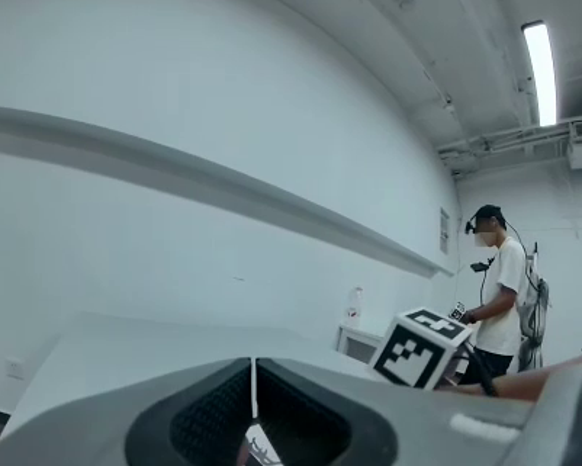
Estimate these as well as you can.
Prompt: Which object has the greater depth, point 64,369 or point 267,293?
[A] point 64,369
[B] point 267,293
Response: [B] point 267,293

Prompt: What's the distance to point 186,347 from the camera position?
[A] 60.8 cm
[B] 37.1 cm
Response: [A] 60.8 cm

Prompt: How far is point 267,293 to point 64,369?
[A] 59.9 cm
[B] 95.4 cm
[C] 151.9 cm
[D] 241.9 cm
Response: [B] 95.4 cm

